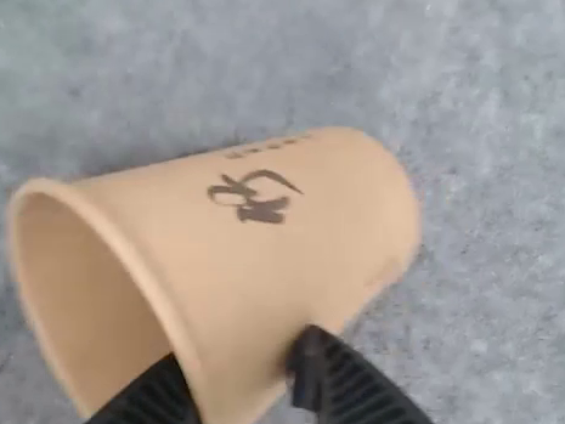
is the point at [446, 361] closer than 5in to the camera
No

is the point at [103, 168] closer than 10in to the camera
Yes

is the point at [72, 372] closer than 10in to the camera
Yes

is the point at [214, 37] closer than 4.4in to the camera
No

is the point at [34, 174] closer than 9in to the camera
Yes

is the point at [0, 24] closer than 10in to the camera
Yes

